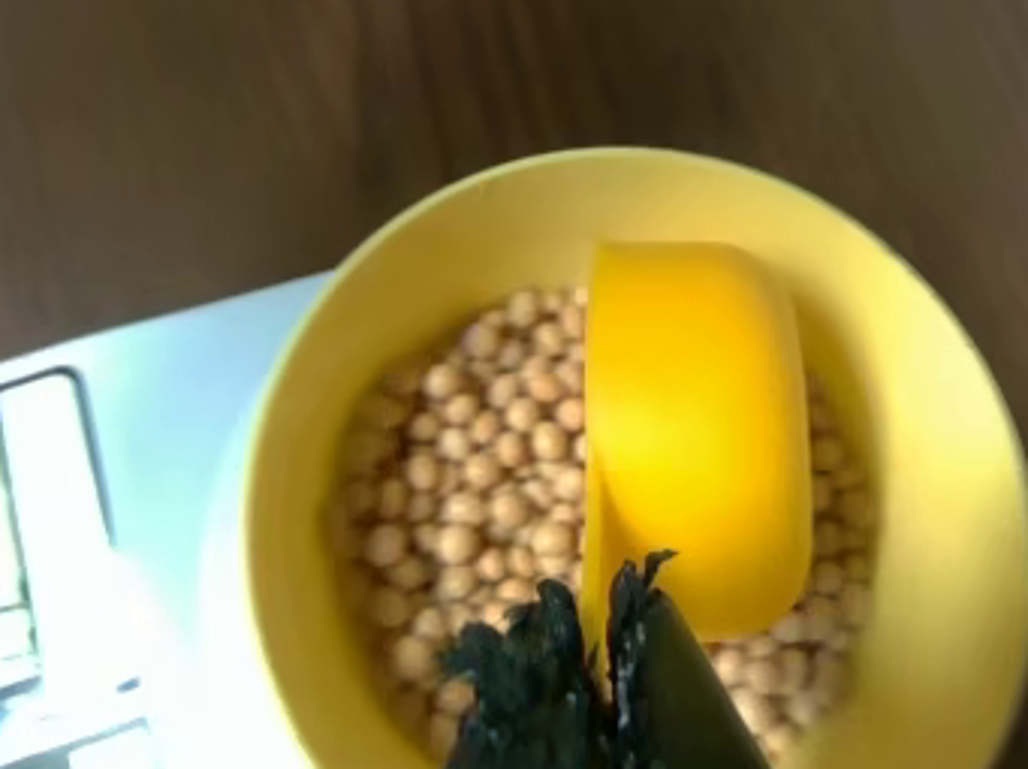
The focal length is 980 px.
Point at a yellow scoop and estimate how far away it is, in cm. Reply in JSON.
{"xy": [700, 438], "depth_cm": 12.8}
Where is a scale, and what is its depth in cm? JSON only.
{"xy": [49, 725], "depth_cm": 18.4}
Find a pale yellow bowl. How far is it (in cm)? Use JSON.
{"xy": [477, 263], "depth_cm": 17.8}
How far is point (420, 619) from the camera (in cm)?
16.8
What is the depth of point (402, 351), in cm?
18.1
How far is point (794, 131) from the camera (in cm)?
26.8
